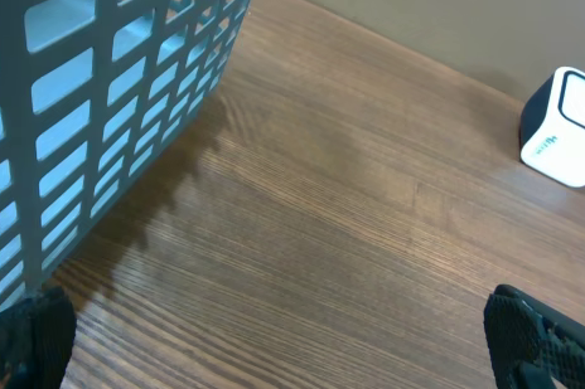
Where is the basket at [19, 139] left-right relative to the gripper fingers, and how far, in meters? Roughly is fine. left 0.08 m
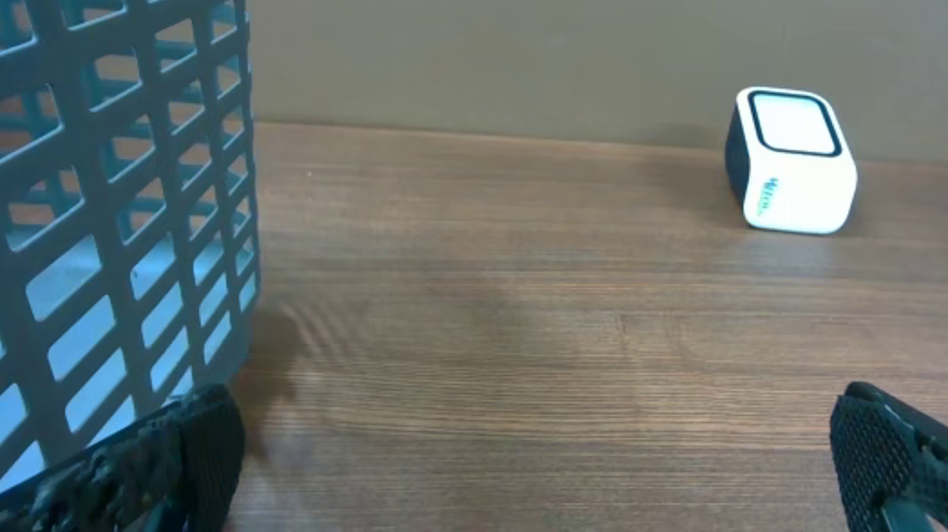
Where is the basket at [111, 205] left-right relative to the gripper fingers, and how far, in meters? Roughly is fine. left 0.13 m
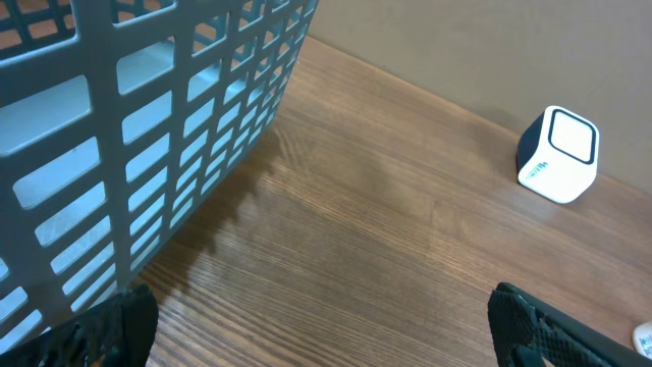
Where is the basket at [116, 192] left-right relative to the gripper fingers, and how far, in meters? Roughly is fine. left 0.08 m
